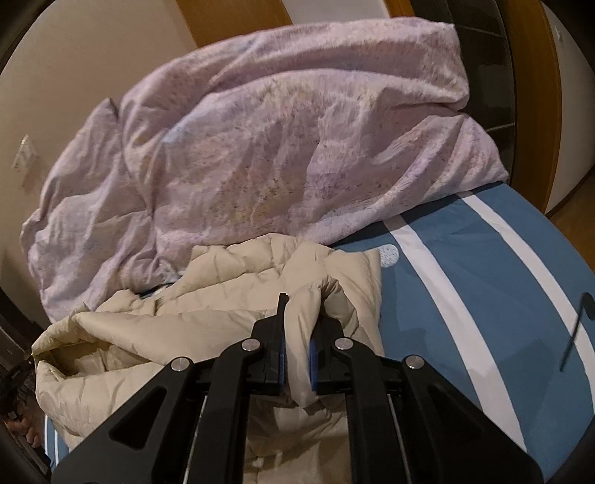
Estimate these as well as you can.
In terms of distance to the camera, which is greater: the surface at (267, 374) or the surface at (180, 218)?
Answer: The surface at (180, 218), it's more distant.
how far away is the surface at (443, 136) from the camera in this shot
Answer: Its depth is about 0.230m.
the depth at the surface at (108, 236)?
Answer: I'd estimate 0.316m.
